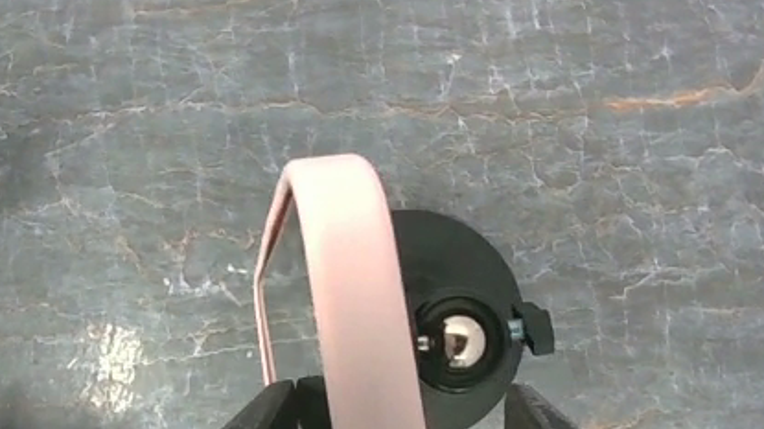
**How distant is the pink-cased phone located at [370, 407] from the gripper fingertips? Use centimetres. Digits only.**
3.5

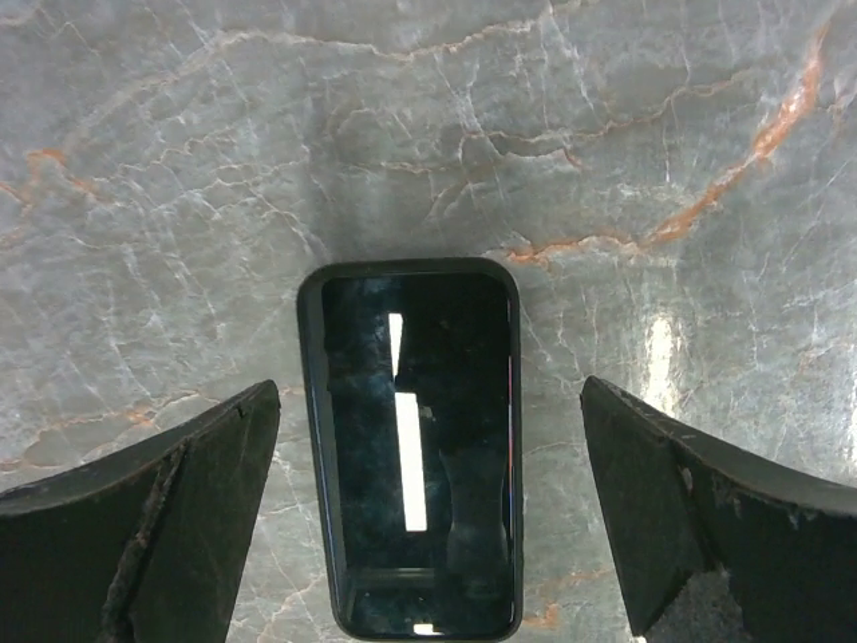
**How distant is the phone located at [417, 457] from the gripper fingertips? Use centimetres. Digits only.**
5.3

